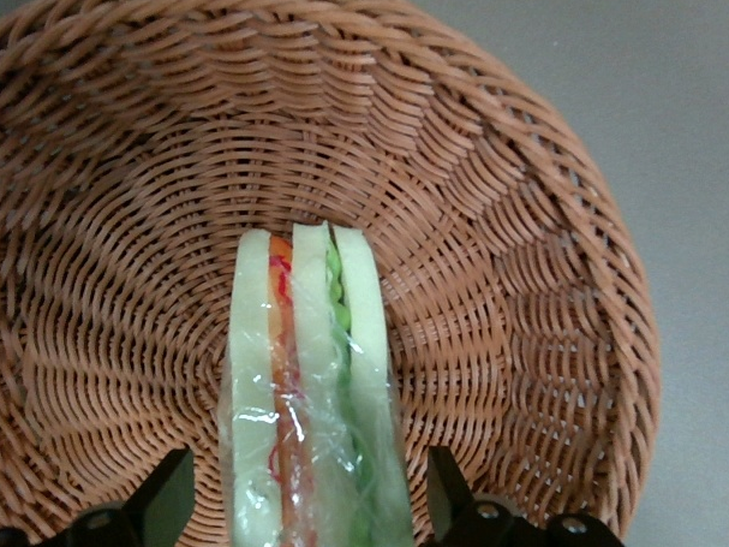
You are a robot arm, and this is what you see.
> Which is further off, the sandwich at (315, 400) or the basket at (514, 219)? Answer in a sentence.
The basket is further away.
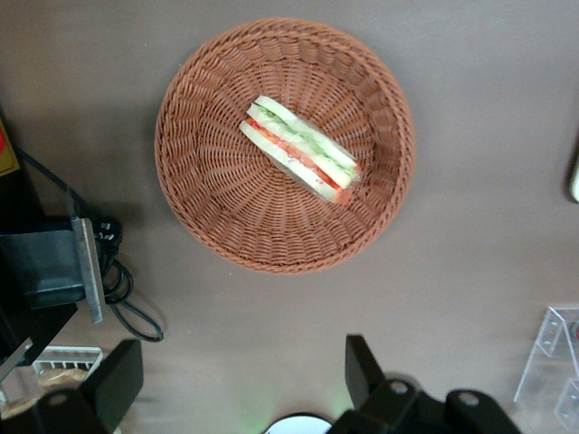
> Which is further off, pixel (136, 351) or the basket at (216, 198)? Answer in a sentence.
The basket at (216, 198) is further away.
